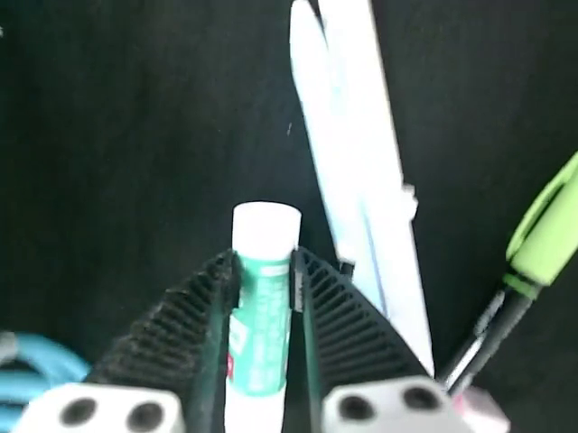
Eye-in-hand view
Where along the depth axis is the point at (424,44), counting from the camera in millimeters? 115
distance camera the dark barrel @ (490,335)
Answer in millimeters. 130
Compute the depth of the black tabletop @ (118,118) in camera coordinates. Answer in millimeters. 125
